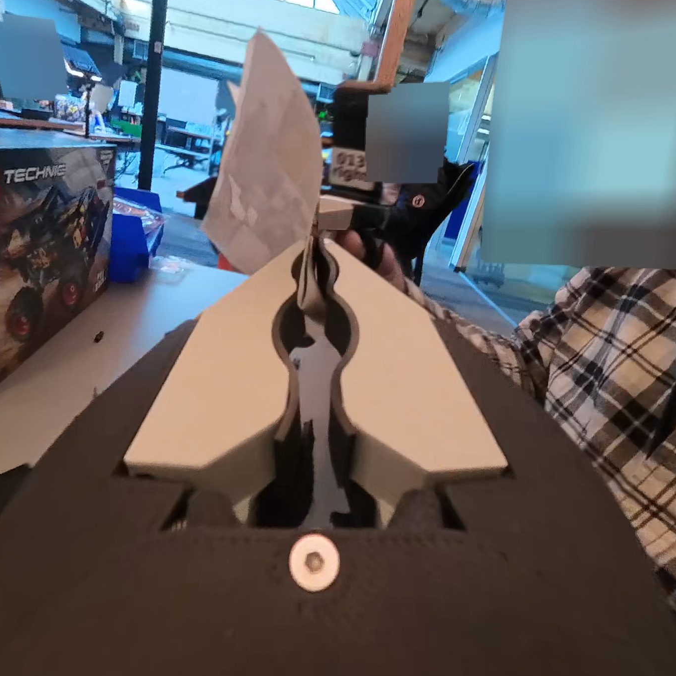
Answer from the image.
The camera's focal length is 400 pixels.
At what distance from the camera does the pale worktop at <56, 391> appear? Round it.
34 cm from the camera.
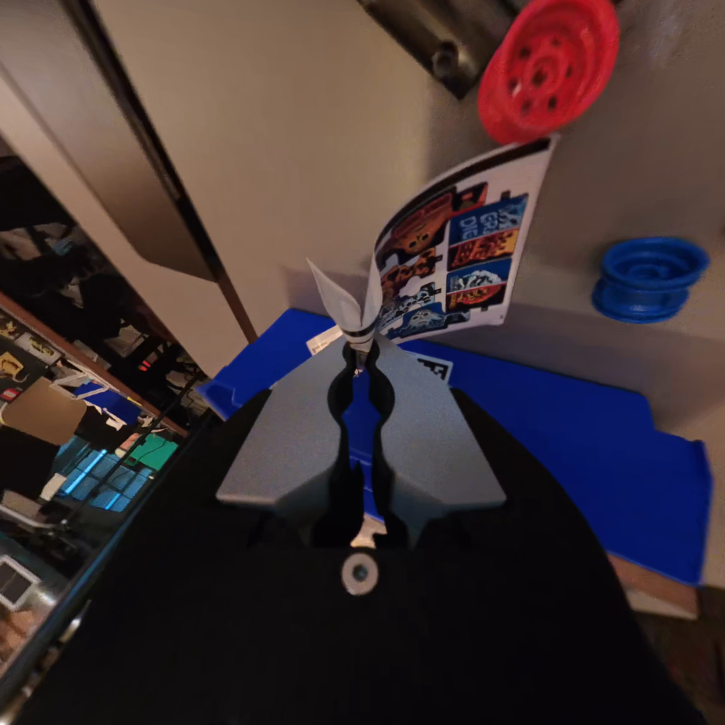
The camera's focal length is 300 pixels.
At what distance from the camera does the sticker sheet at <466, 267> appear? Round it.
13 cm from the camera.
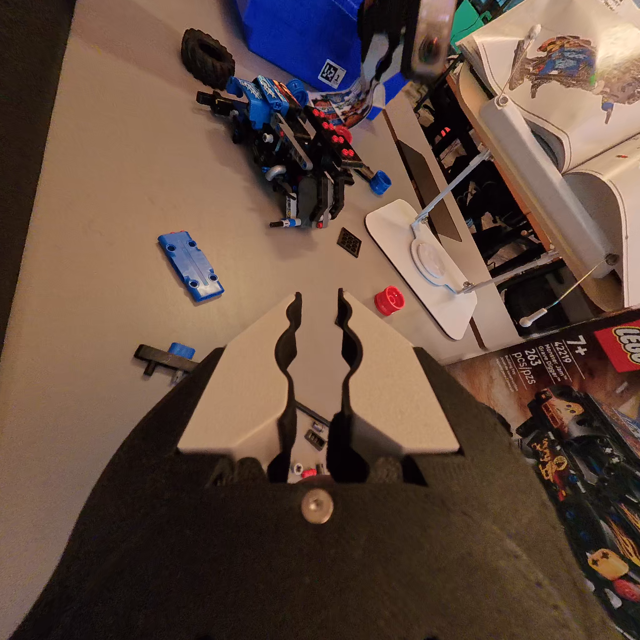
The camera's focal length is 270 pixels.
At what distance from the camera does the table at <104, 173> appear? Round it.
20 cm from the camera.
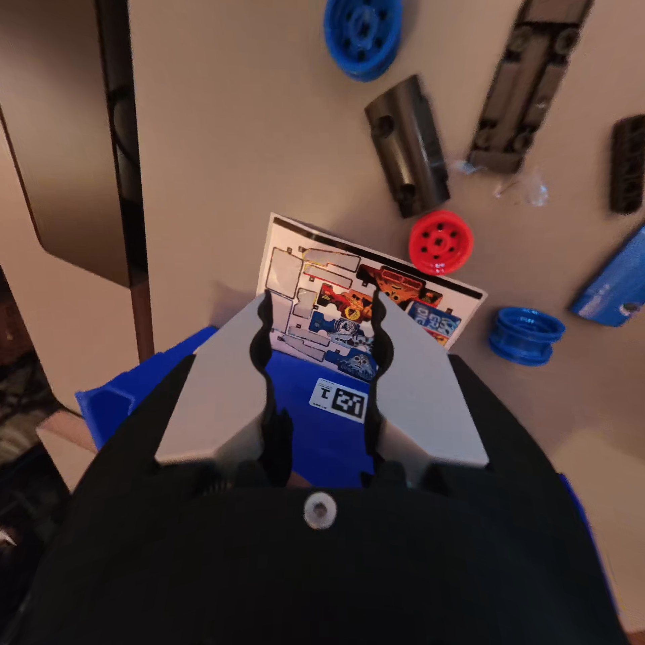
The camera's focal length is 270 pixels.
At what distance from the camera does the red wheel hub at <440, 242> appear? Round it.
15 cm from the camera.
